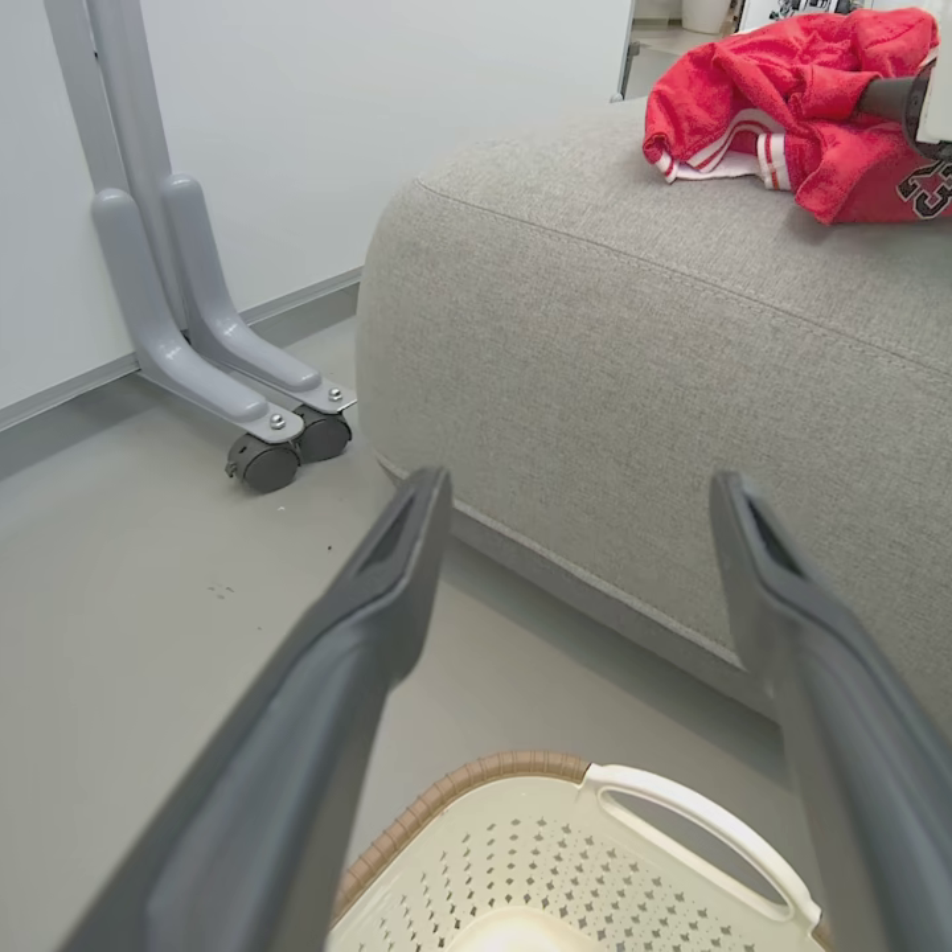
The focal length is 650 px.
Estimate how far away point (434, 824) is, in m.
0.29
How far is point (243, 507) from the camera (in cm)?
60.2
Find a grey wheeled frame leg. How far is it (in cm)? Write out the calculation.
Pixel: (175, 368)
Opposite edges: (99, 237), (287, 482)
Size in the image = sqrt((287 - 99)**2 + (482 - 237)**2) = 309 px
Real size ~ 27.3 cm
Depth = focal length * real size / size in the image = 650 * 27.3 / 309 = 57.4 cm
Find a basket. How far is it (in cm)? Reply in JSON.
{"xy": [516, 868], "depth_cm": 35.0}
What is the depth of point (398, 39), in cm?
76.4
